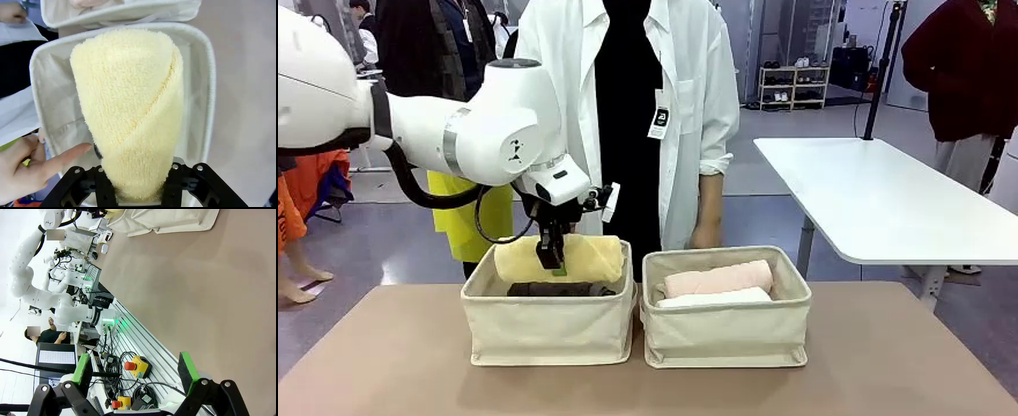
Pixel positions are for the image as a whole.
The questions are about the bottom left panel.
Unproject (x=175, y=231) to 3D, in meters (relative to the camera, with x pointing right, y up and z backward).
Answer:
(0.115, 0.262, -0.430)

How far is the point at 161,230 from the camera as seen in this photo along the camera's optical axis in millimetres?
491

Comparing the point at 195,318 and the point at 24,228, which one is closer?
the point at 195,318

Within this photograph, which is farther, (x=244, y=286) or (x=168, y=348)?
(x=168, y=348)

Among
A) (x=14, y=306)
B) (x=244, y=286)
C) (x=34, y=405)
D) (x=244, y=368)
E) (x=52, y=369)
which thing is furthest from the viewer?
(x=14, y=306)

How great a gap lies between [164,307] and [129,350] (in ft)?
1.489

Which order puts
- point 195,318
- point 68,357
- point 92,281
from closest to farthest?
1. point 195,318
2. point 68,357
3. point 92,281

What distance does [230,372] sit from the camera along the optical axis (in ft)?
0.750

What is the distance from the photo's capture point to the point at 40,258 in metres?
3.867

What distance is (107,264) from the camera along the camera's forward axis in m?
1.014

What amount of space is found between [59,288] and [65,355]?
4.118ft

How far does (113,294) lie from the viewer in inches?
30.40

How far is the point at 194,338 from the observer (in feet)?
1.036

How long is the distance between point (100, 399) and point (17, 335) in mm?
4050

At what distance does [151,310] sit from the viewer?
470 mm

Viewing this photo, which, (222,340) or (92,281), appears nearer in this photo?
(222,340)

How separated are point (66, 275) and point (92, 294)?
0.593m

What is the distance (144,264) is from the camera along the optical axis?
566mm

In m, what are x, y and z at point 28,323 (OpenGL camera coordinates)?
(-3.475, -0.236, -4.120)

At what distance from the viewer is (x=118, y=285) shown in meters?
0.737

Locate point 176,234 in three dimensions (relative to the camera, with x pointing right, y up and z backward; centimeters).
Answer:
(11.9, 25.1, -43.2)

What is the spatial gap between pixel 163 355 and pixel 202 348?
321mm

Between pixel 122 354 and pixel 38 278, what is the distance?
15.162 ft
